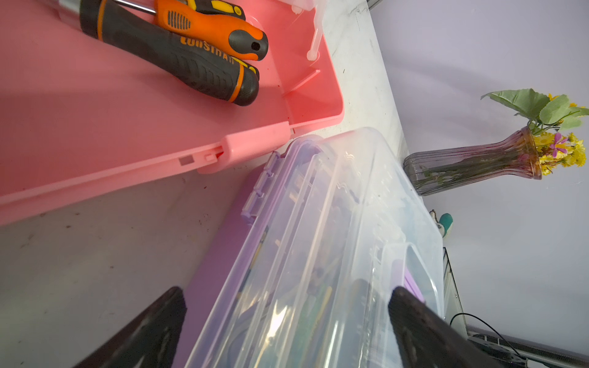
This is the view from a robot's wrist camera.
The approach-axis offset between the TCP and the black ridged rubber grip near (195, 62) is 11.2 centimeters.
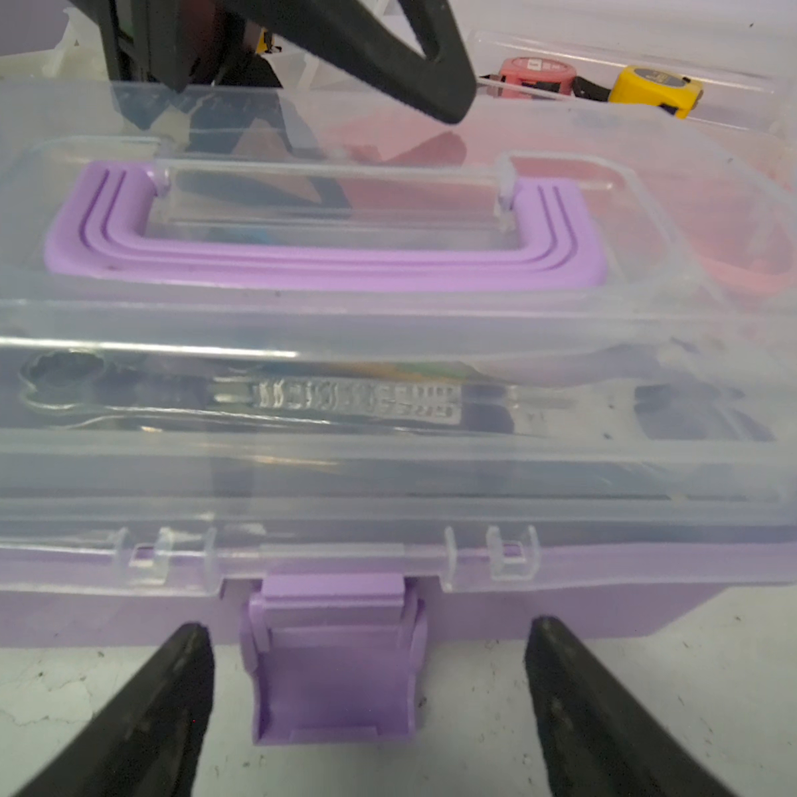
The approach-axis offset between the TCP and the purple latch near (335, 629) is 0.9 centimeters.
